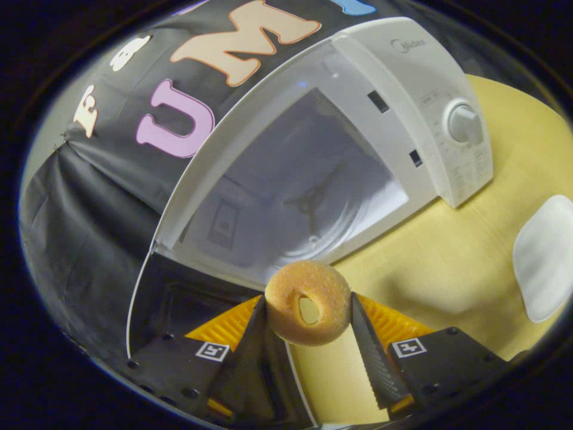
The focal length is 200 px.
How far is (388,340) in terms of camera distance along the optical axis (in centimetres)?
6.7

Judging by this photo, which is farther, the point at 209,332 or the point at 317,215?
the point at 317,215

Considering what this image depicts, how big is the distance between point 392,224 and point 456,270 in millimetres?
115

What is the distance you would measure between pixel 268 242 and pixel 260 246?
18 millimetres

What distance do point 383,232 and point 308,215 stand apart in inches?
5.18

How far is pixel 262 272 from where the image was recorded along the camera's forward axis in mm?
318

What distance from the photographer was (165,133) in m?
0.49

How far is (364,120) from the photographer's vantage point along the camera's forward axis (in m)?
0.13

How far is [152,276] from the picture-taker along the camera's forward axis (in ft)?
0.60

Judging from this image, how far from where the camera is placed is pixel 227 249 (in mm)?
312

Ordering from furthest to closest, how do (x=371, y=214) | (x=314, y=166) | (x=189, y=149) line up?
(x=189, y=149) → (x=314, y=166) → (x=371, y=214)

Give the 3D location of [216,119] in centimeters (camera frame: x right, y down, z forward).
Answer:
(-21.7, -32.5, 48.0)

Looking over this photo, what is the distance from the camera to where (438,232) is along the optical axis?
186mm

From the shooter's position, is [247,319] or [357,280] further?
[357,280]

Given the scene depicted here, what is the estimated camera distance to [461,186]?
5.53 inches

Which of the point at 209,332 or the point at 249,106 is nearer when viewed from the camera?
the point at 209,332

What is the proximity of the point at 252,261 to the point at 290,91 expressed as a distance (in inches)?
11.69

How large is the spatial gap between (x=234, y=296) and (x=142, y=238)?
0.58 metres

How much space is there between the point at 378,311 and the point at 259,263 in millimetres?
255

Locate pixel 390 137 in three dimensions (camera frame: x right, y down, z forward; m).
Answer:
(0.091, -0.081, 0.140)

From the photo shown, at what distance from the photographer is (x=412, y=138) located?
13.6cm

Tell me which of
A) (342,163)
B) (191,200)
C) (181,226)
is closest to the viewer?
(191,200)

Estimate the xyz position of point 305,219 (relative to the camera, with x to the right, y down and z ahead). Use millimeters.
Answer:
(32, 9, 326)
